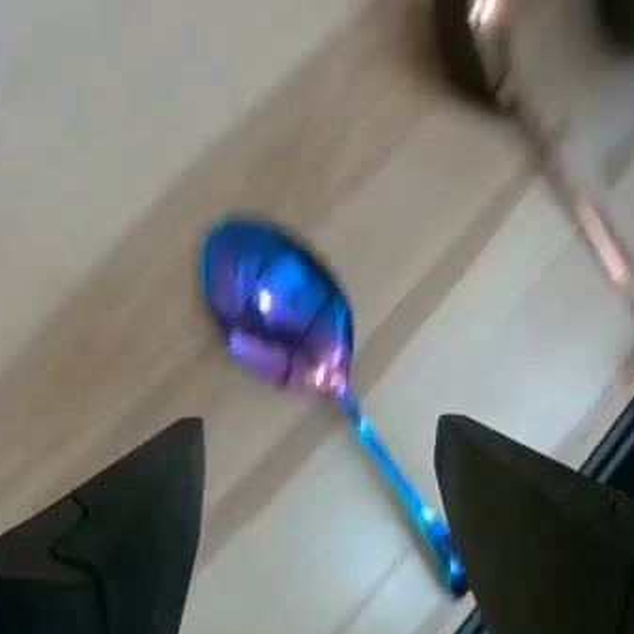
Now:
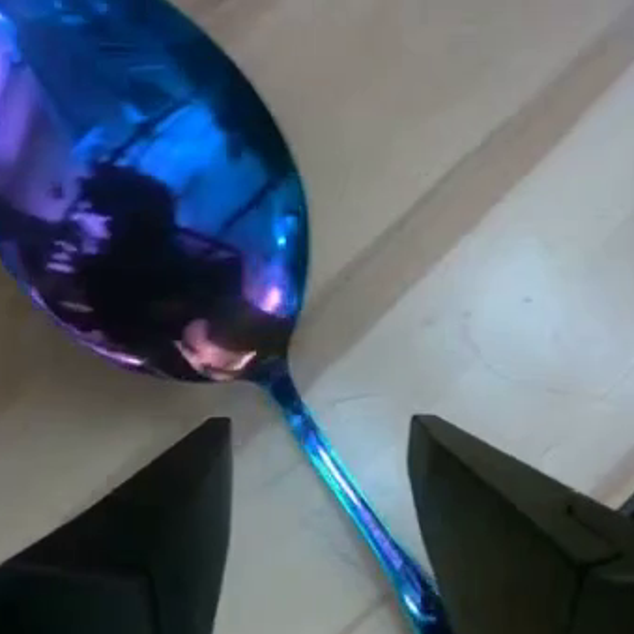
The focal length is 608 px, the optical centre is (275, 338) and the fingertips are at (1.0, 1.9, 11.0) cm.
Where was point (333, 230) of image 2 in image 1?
[366, 312]
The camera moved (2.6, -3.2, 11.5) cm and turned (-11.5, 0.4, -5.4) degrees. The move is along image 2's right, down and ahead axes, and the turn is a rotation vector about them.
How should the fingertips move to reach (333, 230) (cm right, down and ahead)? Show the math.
Same point in image 1: (366, 312)
Lens distortion: small
With the camera's turn undone = (366, 312) rotated by (11.5, -0.4, 5.4) degrees = (372, 196)
Shift in x = 372 - 333 = 39 px
Pixels from centre = 372 - 275 = 97 px
Depth = (focal length * move right - pixels from centre * move ahead) / shift = (608 * 2.6 - 97 * 11.5) / 39 = (1580.8 - 1115.5) / 39 = 465.3 / 39 = 11.9 cm
Right of the camera = (x - centre x) * depth / focal length = (333 - 275) * 11.9 / 608 = 1.1 cm
Down from the camera = (y - centre y) * depth / focal length = (230 - 338) * 11.9 / 608 = -2.1 cm
Offset = (right, down, depth) - fingertips = (1.1, -2.1, 11.9) - (1.0, 1.9, 11.0) = (0.1, -4.0, 0.9) cm
Between the fingers? no
